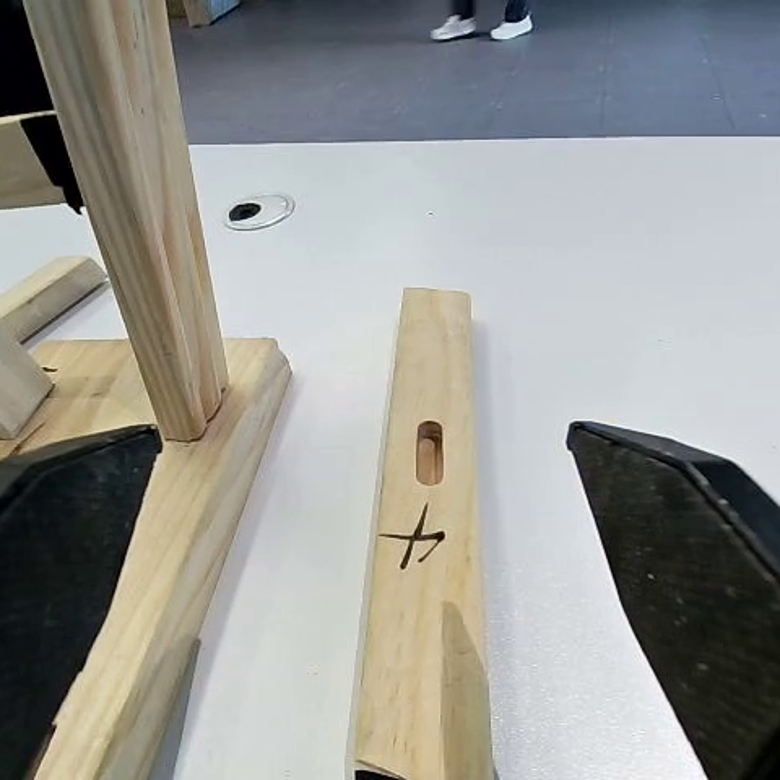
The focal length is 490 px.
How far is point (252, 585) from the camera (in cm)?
18.9
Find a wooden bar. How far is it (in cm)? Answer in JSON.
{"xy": [108, 57], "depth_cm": 12.1}
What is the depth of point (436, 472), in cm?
18.8
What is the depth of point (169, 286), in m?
0.166
